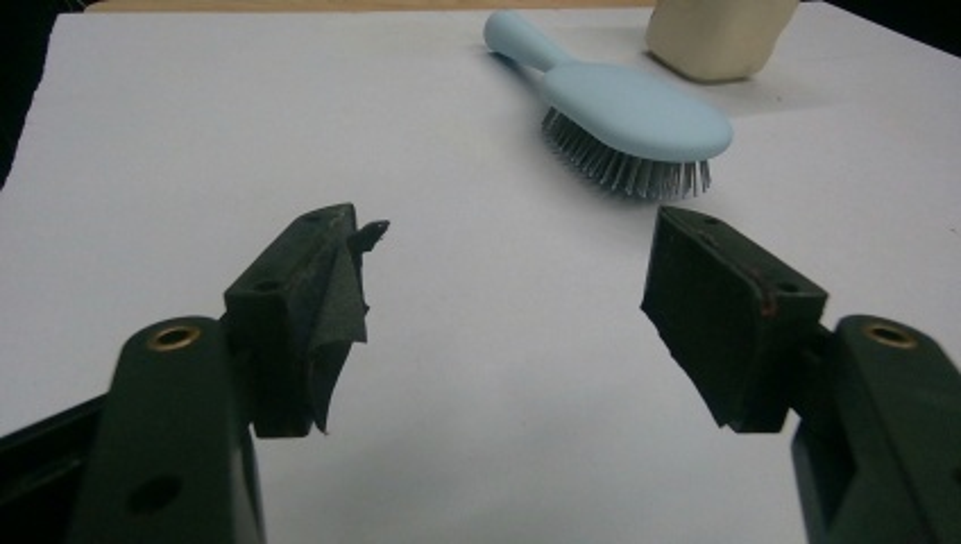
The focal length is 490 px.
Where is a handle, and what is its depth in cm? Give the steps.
Position in the image: (511, 37)
Endpoints: (514, 60), (538, 30)
Size in the image = √((538 - 514)² + (60 - 30)²) = 38 px
Physical size ≈ 2.5 cm
Depth = focal length · physical size / size in the image = 490 · 2.5 / 38 = 32.2 cm
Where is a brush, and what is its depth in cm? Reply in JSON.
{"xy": [635, 132], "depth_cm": 22.3}
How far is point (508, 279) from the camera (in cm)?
20.4
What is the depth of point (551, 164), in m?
0.273
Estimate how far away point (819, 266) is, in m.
0.236
